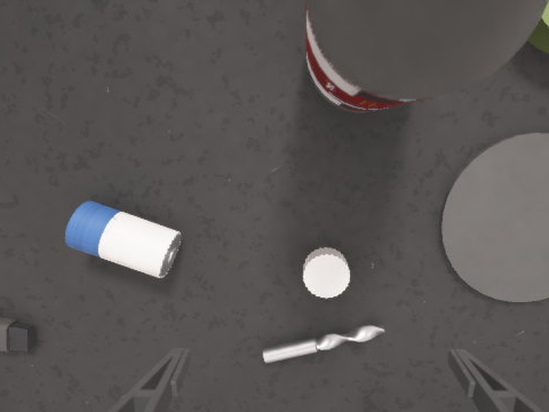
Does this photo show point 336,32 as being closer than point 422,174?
Yes

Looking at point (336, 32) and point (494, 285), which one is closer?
point (336, 32)

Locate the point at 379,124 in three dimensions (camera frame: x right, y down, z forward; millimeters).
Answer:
(55, -43, 190)

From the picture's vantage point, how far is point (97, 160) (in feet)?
0.680

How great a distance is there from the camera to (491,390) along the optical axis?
102 millimetres

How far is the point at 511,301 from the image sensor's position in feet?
0.654

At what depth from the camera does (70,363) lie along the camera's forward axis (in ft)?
0.774

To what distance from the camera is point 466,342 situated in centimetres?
21.1

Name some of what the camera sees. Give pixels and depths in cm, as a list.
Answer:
- battery (122, 238): 18.9 cm
- bottle (410, 47): 7.3 cm
- coaster (530, 216): 18.9 cm
- plug (2, 334): 22.3 cm
- cap (326, 272): 19.7 cm

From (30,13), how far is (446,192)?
0.767ft

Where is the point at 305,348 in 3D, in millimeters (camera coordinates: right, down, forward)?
(19, 82, 211)

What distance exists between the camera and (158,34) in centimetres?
19.0

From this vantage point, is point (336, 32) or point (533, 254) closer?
point (336, 32)

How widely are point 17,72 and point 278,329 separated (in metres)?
0.198

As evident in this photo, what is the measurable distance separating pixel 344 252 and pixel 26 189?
181 mm

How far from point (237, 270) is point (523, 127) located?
0.564ft

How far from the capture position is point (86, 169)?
209mm

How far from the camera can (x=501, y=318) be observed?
0.676 feet
